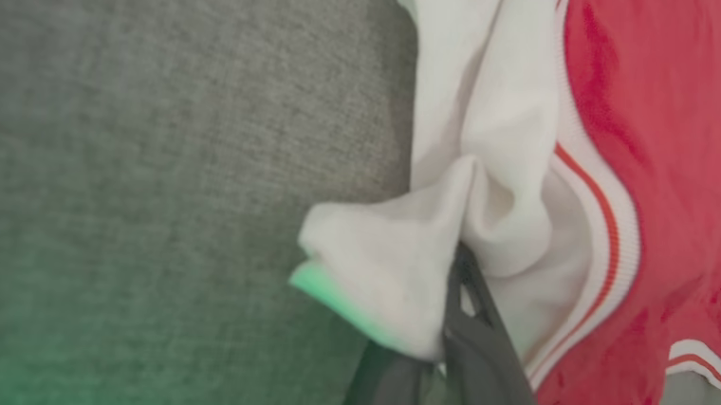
Judging from the image, how far is the spot at pixel (127, 131) from the spot at pixel (252, 395) in cm? Leave out the unit. 4.9
Can you tell how far the spot at pixel (296, 328) is from the camera in cm? Leave out the unit. 9.1
Estimate how far from the lens the spot at pixel (101, 303) is. I need it in cm. Leave out the unit. 7.5
